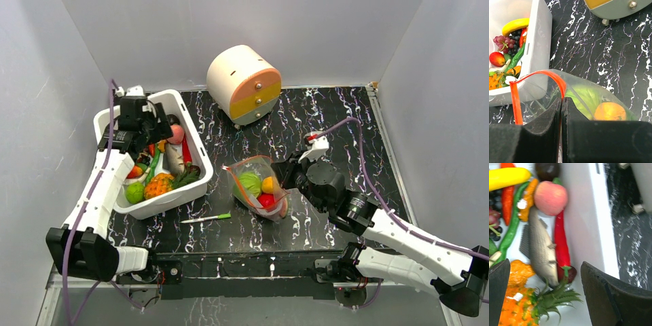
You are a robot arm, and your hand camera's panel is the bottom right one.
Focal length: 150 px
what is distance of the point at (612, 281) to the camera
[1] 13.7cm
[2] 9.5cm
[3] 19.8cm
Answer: 2
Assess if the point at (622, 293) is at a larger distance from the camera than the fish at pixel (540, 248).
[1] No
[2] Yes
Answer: 1
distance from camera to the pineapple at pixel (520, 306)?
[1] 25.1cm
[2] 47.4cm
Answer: 1
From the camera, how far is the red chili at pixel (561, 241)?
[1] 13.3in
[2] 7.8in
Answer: 1
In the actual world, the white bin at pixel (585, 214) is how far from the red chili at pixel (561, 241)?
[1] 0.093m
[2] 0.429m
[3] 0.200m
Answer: 1
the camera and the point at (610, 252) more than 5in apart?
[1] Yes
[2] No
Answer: 1
